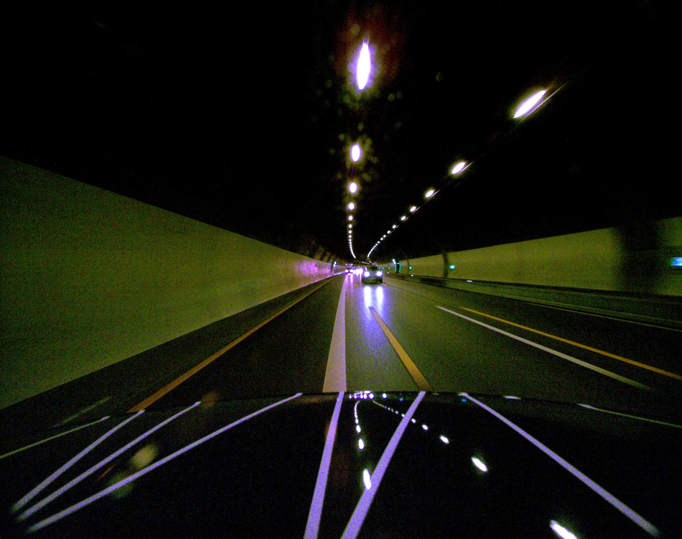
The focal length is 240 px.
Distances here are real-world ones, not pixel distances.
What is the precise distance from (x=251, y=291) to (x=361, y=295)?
642 centimetres

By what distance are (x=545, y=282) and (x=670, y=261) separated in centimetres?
561

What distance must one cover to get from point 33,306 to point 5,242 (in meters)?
0.89

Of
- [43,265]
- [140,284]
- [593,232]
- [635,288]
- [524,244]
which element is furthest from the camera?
[524,244]

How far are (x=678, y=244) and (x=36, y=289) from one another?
704 inches

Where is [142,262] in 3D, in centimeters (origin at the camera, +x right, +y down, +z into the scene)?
(-423, -20, 507)

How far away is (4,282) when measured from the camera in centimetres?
301

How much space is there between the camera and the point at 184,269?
6.41 metres

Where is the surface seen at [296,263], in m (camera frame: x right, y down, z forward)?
(-3.94, -0.72, 20.50)

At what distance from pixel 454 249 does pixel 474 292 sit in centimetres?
1527

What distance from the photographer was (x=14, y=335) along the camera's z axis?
121 inches

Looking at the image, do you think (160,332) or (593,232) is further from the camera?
(593,232)

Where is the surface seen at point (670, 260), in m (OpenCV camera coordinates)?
(12.69, -0.45, 9.25)

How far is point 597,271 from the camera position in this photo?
39.1ft

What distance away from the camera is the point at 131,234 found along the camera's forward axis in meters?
4.69

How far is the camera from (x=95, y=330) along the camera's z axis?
4.06 m

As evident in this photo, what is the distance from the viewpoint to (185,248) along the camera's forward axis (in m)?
6.37

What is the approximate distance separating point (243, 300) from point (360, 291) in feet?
29.9

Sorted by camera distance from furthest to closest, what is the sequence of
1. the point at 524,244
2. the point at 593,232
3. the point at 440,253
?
the point at 440,253 > the point at 524,244 > the point at 593,232

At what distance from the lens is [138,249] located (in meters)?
4.92

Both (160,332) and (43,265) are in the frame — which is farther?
(160,332)

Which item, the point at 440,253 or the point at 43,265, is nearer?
the point at 43,265

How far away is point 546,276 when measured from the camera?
14.9 m
